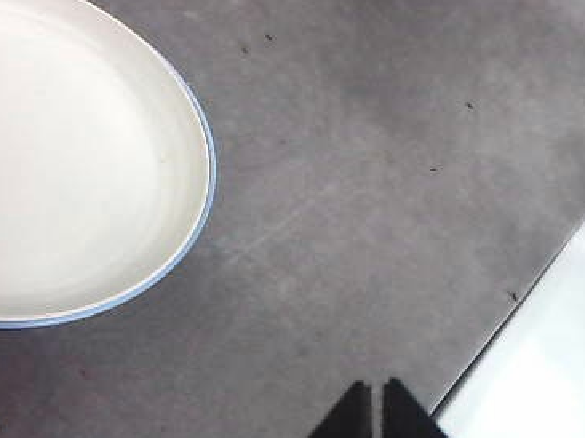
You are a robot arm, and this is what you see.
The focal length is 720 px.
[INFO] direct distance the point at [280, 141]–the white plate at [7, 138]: 16.4 centimetres
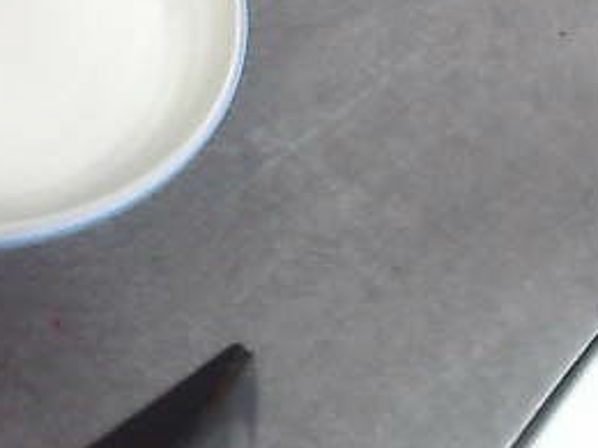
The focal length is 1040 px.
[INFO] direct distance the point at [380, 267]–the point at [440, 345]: 3.9 centimetres
